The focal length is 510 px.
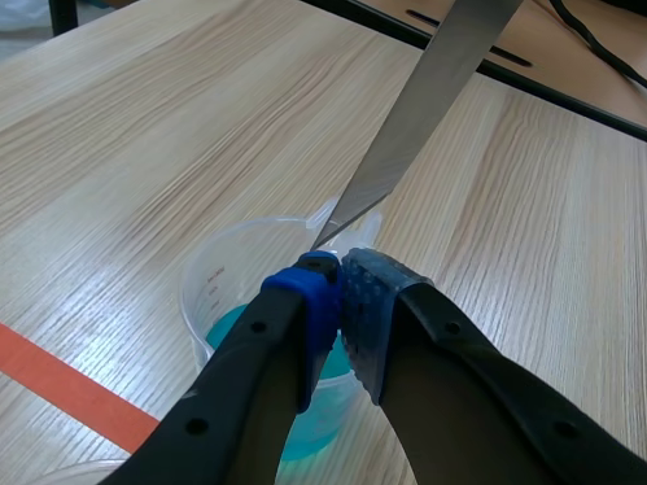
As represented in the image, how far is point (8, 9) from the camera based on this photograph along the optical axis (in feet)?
5.944

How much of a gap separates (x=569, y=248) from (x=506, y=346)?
136 mm

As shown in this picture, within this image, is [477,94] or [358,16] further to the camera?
[358,16]

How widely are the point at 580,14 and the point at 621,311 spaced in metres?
0.672

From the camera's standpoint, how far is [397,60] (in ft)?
1.953

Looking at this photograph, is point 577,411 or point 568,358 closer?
point 577,411

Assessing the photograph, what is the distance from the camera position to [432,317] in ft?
0.295

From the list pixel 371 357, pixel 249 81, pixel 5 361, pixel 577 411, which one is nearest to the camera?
pixel 577 411

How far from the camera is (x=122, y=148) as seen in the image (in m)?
0.385

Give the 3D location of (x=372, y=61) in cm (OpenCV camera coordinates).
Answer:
(5.5, -20.4, 57.9)

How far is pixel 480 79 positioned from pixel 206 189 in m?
0.384

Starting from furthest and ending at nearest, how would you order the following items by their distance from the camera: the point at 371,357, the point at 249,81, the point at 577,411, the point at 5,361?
the point at 249,81 > the point at 5,361 > the point at 371,357 > the point at 577,411

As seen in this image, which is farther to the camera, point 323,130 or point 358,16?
point 358,16

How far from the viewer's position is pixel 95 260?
31.0 centimetres

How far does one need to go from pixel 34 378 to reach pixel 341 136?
31.2 cm

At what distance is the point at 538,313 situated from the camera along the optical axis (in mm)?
365

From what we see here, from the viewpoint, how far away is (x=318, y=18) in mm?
626

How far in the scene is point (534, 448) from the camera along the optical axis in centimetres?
6.3

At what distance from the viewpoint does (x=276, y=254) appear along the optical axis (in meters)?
0.256

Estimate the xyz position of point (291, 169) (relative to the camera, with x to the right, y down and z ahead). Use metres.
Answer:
(-0.027, -0.059, 0.414)

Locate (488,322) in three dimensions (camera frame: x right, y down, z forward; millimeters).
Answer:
(111, 54, 348)

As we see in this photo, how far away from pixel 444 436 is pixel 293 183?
33.0 centimetres

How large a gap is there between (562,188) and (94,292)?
0.411m
